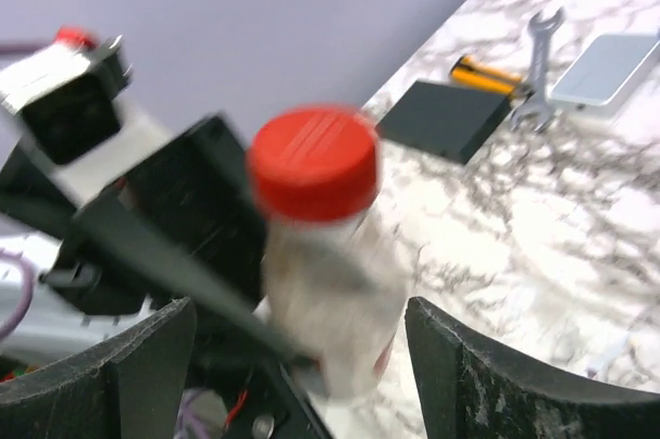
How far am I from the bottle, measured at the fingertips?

It measures 17mm.

